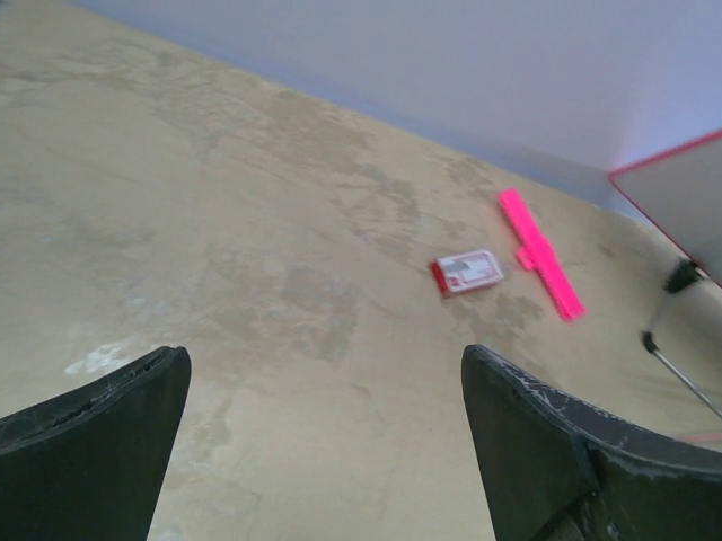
Between the spot at <433, 427> and the spot at <244, 438>, which is at greater depth? Tell me briefly.
=> The spot at <433, 427> is the farther one.
Between the spot at <635, 363> and the spot at <539, 444>, which is at greater depth? Tell me briefly.
=> The spot at <635, 363> is the farther one.
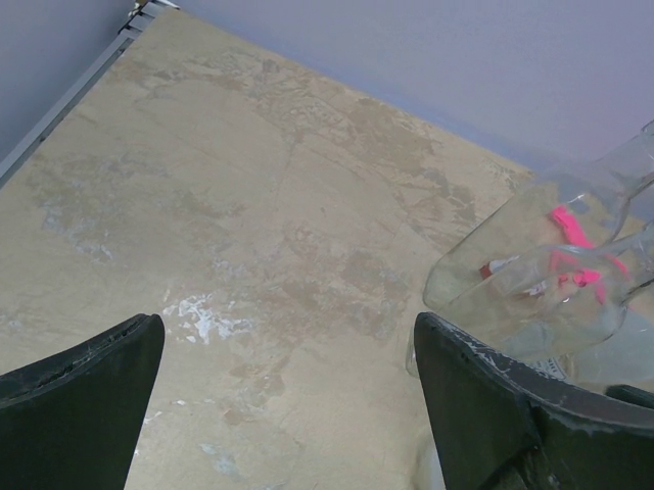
Between the spot at <651, 153> and the spot at <231, 189>, which is at greater depth? Tell me briefly.
=> The spot at <231, 189> is the farther one.
Between the spot at <73, 463> and the spot at <426, 291>, which is at greater depth? Tell me briefly.
=> The spot at <426, 291> is the farther one.
